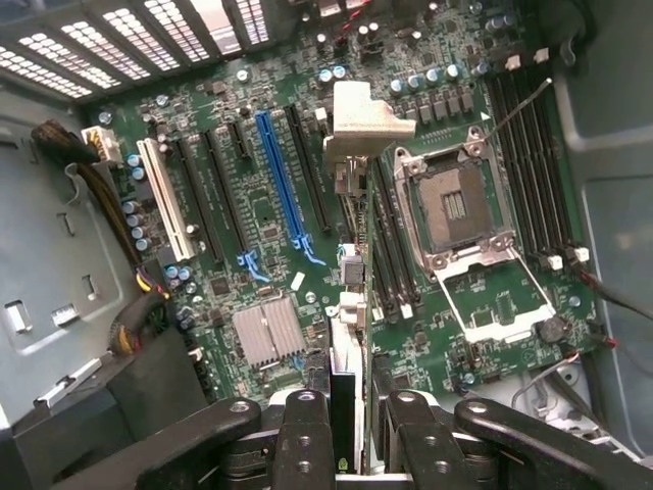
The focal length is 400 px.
**Question:** distance from camera to the point at [297, 334]? Report lengths in mm. Digits only.
**Answer:** 298

**Question:** Find the depth of the point at [108, 355]. Report lengths in mm. Digits only.
**Answer:** 229

**Question:** I'm trying to tell which is farther from the camera, the point at [438, 40] or the point at [57, 335].
**Answer:** point at [438, 40]

